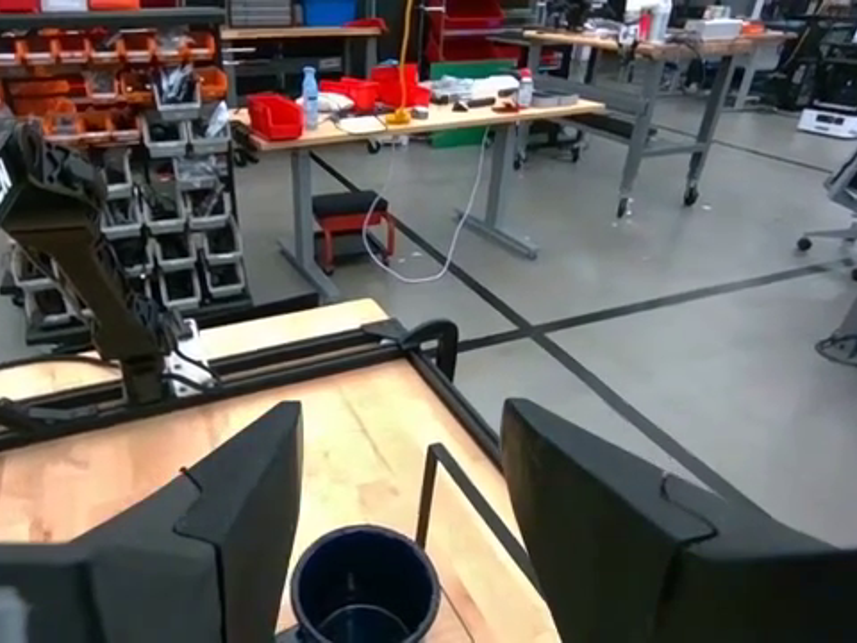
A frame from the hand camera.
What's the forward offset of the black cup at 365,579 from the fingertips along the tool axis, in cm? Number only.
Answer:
25.7
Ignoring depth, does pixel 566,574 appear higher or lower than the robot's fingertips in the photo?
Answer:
lower
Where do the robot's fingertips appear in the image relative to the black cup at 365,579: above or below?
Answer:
above
